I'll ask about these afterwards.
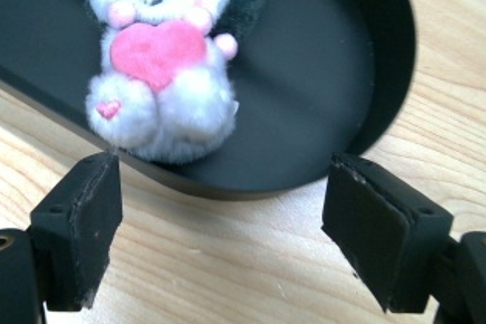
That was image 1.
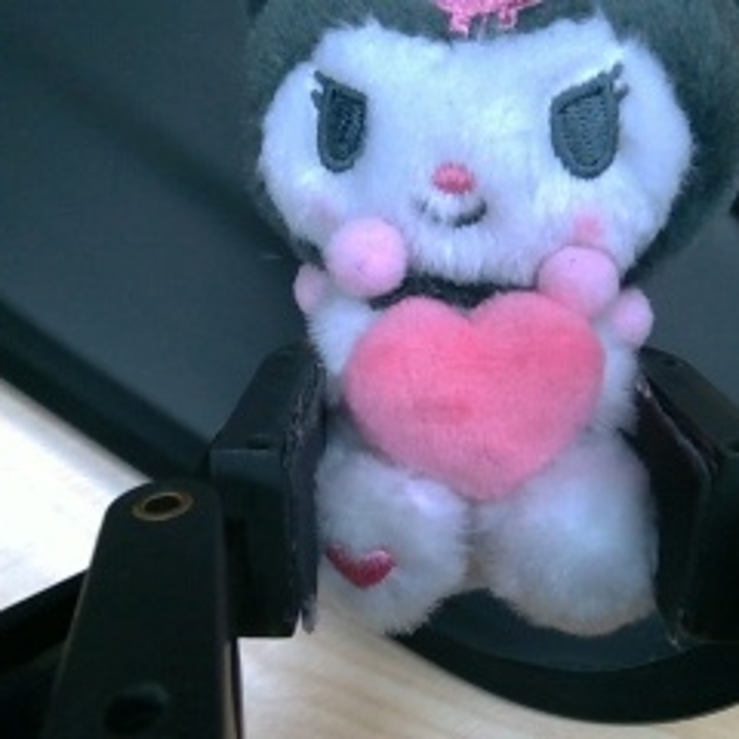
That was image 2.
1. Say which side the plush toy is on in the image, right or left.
right
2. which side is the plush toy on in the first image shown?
left
